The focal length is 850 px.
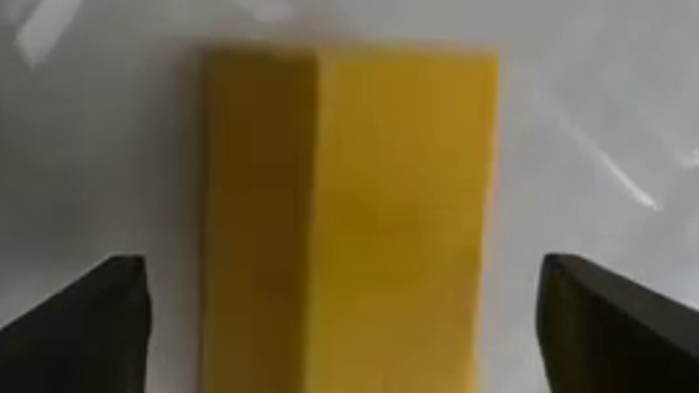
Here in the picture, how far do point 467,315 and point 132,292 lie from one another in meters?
0.049

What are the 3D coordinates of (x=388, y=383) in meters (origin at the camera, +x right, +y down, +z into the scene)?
(0.005, 0.025, 0.116)

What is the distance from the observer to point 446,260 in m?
0.117

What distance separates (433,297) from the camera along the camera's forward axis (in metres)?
0.117

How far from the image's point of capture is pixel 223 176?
0.121 metres

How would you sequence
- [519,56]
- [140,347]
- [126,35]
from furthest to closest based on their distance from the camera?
[519,56], [126,35], [140,347]

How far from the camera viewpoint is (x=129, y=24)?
11.7 centimetres

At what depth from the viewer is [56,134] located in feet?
0.374

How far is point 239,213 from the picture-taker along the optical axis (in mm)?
118

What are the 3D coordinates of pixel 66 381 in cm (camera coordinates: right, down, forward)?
(-2.5, 1.6, 7.2)

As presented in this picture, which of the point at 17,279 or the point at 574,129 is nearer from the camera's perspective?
the point at 17,279

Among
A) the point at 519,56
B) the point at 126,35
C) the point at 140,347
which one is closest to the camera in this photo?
the point at 140,347

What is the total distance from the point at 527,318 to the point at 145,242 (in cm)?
8.5

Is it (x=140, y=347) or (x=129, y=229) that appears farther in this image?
(x=129, y=229)

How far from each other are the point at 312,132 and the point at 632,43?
0.329ft

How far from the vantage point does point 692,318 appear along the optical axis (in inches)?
3.57

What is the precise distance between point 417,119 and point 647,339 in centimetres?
3.9

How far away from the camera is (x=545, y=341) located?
0.108 metres

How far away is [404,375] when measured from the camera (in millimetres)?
117

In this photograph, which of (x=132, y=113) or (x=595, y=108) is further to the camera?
(x=595, y=108)

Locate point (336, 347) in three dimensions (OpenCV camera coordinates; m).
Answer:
(-0.002, 0.019, 0.110)
